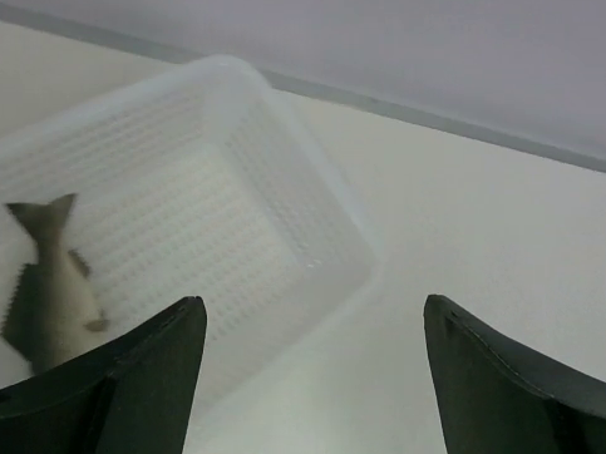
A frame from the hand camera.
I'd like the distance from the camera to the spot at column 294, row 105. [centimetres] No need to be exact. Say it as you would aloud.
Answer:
fifty-nine centimetres
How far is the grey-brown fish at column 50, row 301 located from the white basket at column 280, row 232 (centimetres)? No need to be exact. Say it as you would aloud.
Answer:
twenty-two centimetres
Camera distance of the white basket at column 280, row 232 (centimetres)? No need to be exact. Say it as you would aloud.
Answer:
fifty-two centimetres
